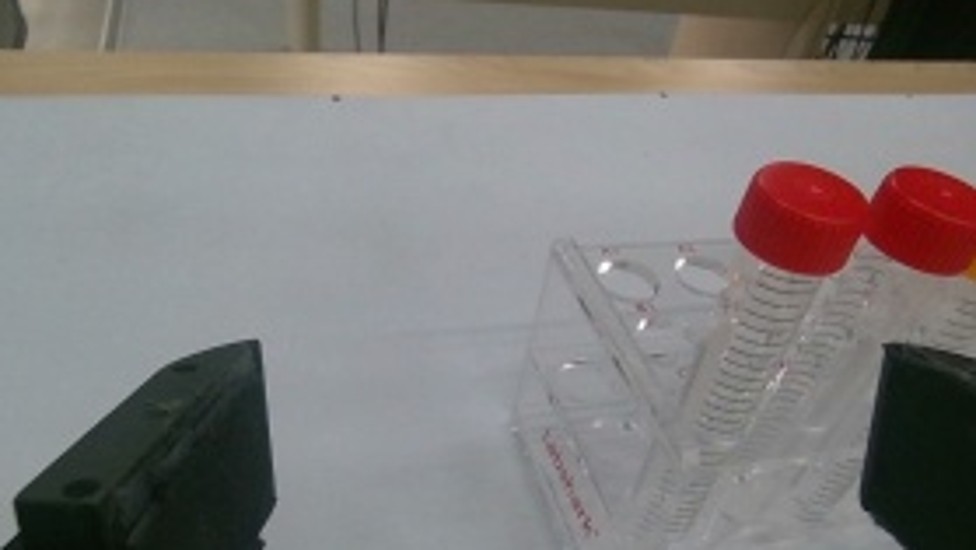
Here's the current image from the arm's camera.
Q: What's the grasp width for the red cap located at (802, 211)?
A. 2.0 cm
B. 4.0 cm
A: A
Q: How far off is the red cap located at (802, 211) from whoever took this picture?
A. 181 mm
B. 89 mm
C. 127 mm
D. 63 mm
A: C
